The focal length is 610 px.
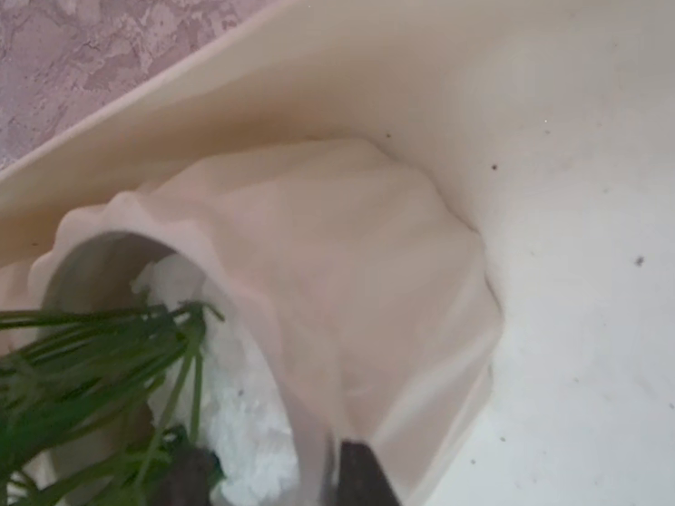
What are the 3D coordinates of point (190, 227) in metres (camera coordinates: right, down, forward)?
(-0.026, -0.005, 0.106)

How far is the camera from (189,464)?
0.093m

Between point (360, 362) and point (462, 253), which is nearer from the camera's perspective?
point (360, 362)

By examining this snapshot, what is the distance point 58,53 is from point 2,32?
46 millimetres

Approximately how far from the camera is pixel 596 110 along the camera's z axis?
0.143 metres

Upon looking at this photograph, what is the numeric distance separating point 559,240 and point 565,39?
0.044 metres

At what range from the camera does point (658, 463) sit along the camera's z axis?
0.513 feet

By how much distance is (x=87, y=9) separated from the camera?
0.741 feet

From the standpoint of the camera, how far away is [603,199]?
5.79 inches

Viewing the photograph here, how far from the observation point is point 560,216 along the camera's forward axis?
153 millimetres

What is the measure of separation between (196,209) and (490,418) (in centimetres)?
10.1

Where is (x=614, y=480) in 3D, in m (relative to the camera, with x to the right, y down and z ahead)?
(0.063, 0.047, 0.162)

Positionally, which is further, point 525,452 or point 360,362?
point 525,452

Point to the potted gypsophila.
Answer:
[355,278]

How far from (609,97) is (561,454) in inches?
3.21

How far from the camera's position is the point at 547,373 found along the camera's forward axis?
164 millimetres

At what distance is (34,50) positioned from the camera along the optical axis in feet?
0.818

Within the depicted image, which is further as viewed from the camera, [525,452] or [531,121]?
[525,452]
